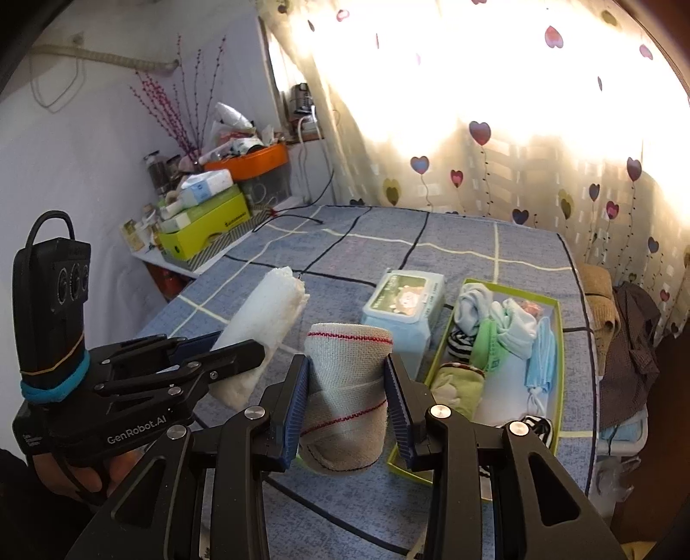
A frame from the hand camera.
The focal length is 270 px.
point (200, 185) camera depth - 60.9 centimeters
camera distance point (289, 199) minus point (262, 166) - 16.2 centimeters
point (145, 194) depth from viewpoint - 90.7 centimeters
line length point (180, 393) to point (289, 199) - 89.5 centimeters
straight-line distance point (145, 194) to point (200, 185) - 62.5 centimeters
point (230, 391) camera depth - 14.6 centimeters
